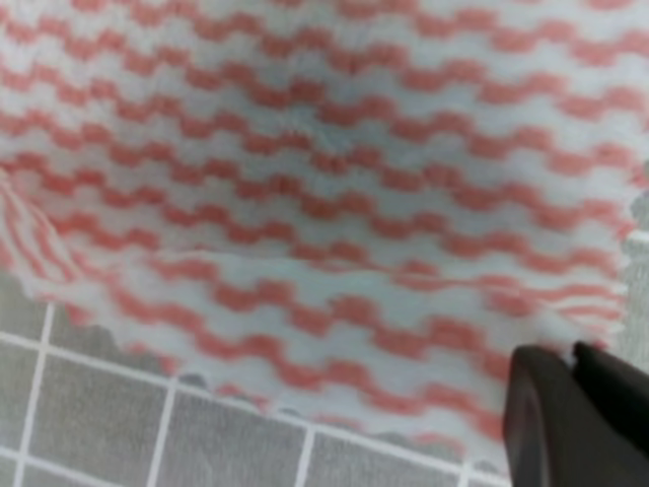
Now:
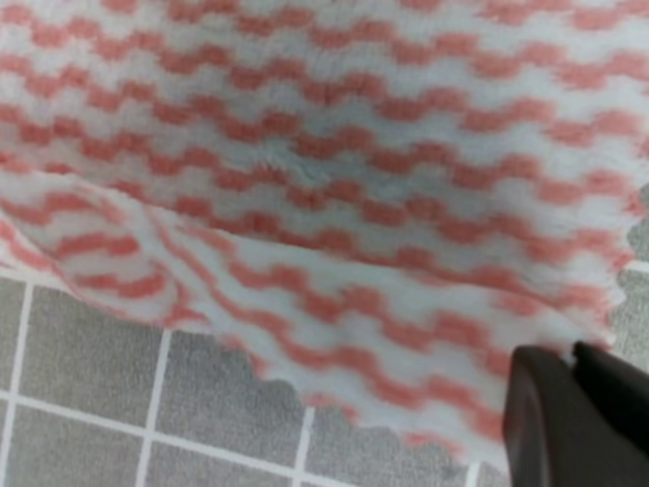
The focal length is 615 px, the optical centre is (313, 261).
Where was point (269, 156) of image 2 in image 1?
[295, 122]
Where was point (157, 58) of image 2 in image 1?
[192, 25]
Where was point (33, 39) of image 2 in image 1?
[73, 3]
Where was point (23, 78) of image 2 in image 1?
[62, 41]
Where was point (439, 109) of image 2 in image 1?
[458, 81]
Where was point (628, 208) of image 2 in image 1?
[632, 180]
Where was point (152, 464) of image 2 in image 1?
[177, 408]
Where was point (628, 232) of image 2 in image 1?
[631, 203]
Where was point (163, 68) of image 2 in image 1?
[197, 35]
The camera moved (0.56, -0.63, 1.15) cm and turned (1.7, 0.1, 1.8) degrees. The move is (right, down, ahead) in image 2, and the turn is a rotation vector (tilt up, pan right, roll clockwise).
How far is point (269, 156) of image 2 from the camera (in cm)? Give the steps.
Same point in image 1: (295, 122)
Lens distortion: small
Without the rotation = (295, 122) rotated by (-1.7, -0.1, -1.8) degrees = (290, 142)
Parallax in x = 290 - 269 = 21 px
Pixels from centre = 290 - 313 = -23 px
Depth = (focal length × move right - pixels from centre × move ahead) / parallax = (615 × 0.56 - (-23) × 1.15) / 21 = (344.4 - (-26.45)) / 21 = 370.85 / 21 = 17.7 cm
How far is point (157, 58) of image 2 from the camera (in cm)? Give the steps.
Same point in image 1: (192, 25)
Lens distortion: small
Without the rotation = (192, 25) rotated by (-1.7, -0.1, -1.8) degrees = (185, 49)
Parallax in x = 185 - 157 = 28 px
Pixels from centre = 185 - 313 = -128 px
Depth = (focal length × move right - pixels from centre × move ahead) / parallax = (615 × 0.56 - (-128) × 1.15) / 28 = (344.4 - (-147.2)) / 28 = 491.6 / 28 = 17.6 cm
